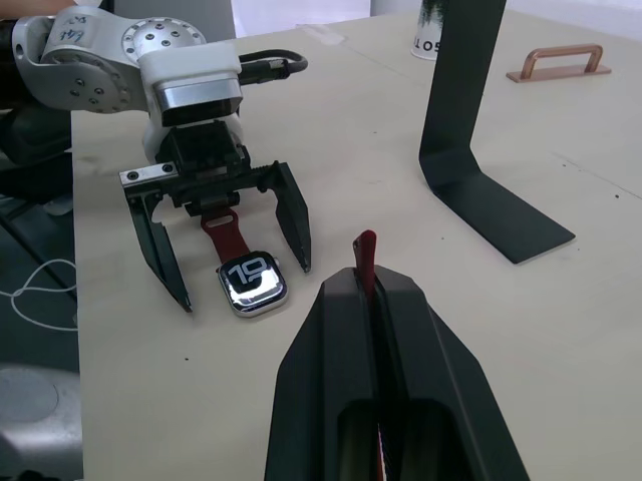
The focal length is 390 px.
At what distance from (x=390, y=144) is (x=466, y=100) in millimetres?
88

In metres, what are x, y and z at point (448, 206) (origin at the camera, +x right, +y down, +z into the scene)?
(0.097, -0.025, 0.305)

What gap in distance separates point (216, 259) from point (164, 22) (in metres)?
0.16

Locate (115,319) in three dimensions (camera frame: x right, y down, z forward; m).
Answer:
(-0.121, 0.047, 0.228)

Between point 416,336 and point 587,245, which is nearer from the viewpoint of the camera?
point 416,336

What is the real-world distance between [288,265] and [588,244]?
204mm

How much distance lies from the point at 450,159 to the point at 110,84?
25.9 cm

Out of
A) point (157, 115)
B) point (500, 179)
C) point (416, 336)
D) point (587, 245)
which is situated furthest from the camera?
point (500, 179)

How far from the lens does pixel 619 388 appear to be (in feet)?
0.62

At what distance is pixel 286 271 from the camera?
0.833 ft

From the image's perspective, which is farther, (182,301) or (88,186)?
(88,186)

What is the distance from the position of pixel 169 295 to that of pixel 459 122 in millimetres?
252

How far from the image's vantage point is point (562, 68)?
19.93 inches

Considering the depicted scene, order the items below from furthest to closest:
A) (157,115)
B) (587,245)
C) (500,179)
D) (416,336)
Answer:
(500,179) → (587,245) → (157,115) → (416,336)

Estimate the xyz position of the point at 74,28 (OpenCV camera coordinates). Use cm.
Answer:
(-15.5, -13.1, 24.2)

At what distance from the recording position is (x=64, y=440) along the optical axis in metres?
0.32

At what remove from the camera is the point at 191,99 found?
202mm

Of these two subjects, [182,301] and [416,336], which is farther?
[182,301]

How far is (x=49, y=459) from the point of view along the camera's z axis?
305 mm

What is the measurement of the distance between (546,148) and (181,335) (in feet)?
1.15

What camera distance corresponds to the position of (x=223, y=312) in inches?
9.11

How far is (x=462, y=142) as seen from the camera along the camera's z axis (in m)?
0.33

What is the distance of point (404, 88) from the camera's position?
0.48 m
